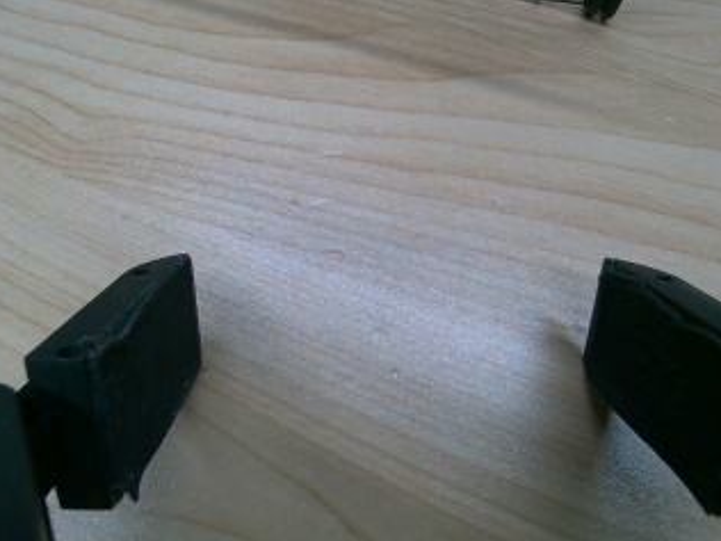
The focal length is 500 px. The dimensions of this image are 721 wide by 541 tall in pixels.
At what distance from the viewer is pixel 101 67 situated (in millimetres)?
138

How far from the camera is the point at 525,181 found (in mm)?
123

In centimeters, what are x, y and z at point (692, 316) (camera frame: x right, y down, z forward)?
(4.6, 0.6, 7.0)

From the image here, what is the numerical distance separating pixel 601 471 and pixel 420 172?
0.246 feet

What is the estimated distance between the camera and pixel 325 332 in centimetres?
10.4

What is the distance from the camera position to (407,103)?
0.438ft

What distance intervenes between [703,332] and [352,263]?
0.07m

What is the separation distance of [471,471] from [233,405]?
1.85 inches

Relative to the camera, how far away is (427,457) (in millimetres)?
93

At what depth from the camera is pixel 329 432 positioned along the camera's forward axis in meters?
0.10

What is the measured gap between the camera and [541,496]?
0.297 feet

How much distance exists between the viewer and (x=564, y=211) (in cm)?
11.9

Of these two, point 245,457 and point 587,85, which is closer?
point 245,457

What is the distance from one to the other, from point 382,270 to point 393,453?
3.9cm

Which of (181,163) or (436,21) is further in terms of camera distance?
(436,21)

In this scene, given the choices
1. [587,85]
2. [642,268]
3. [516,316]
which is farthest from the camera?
[587,85]

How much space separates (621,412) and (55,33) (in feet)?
0.58

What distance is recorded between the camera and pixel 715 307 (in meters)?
0.07

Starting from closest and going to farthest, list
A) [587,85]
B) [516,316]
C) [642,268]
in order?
1. [642,268]
2. [516,316]
3. [587,85]

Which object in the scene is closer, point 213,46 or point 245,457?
point 245,457

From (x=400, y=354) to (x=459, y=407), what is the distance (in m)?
0.01

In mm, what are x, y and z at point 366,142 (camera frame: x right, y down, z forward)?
(1, -33, 127)

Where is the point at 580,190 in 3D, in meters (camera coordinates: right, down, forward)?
(0.054, -0.019, 0.122)
